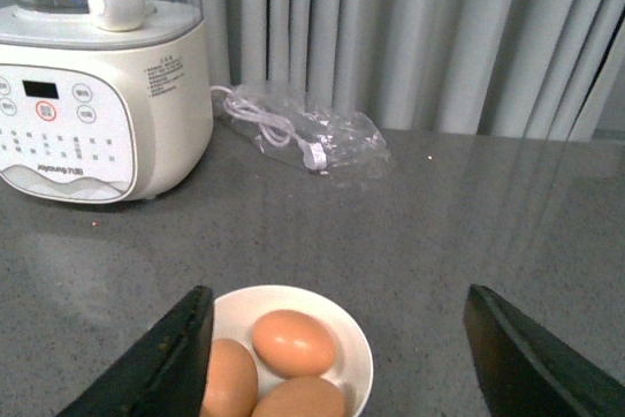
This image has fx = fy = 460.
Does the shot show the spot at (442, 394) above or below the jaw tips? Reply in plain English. In the shot, the spot at (442, 394) is below the jaw tips.
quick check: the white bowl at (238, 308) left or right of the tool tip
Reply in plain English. The white bowl at (238, 308) is positioned to the gripper's left.
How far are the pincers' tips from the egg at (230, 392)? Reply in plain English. The egg at (230, 392) lies roughly 0.181 m from the fingertips.
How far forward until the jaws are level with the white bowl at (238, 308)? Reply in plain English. The axial distance from the jaws to the white bowl at (238, 308) is 0.153 m.
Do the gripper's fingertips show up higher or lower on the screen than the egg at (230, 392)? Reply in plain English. In the image, the gripper's fingertips appear higher than the egg at (230, 392).
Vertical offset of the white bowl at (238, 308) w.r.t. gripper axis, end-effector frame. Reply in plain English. For the arm to point straight at the white bowl at (238, 308), its up/down shift in the gripper's own frame is 0.150 m down.
